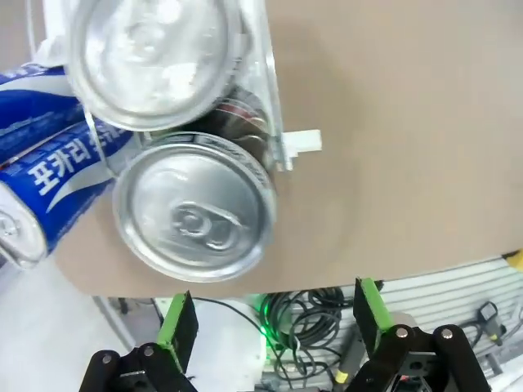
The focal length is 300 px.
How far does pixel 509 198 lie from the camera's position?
252 millimetres

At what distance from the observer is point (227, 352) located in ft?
1.36

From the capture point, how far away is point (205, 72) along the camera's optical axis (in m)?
0.08

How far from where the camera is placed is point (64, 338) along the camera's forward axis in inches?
47.02

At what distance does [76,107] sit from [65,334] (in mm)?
1592

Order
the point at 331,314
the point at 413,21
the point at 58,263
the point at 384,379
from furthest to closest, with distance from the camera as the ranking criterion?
1. the point at 331,314
2. the point at 58,263
3. the point at 413,21
4. the point at 384,379

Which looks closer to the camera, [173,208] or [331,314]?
[173,208]

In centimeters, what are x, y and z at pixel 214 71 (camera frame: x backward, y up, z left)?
(-7.6, 3.6, 1.3)

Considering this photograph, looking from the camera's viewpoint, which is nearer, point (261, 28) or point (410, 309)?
point (261, 28)

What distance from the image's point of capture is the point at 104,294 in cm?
32.9

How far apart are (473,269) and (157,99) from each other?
0.61 m

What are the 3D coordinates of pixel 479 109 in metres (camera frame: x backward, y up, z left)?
(-0.212, 0.084, -0.199)

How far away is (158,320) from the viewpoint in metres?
1.65

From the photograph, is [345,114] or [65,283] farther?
[65,283]

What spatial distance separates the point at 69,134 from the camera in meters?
0.15

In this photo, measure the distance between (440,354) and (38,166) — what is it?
0.20 metres

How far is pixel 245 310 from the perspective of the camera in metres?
0.48

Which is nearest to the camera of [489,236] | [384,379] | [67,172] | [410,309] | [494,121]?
[384,379]

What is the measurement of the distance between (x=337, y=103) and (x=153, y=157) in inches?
6.72

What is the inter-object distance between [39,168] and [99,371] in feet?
0.33

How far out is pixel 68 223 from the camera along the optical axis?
0.444ft

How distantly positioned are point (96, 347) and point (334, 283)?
176.8cm

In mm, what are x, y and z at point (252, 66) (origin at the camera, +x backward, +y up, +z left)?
(-197, 96, 8)
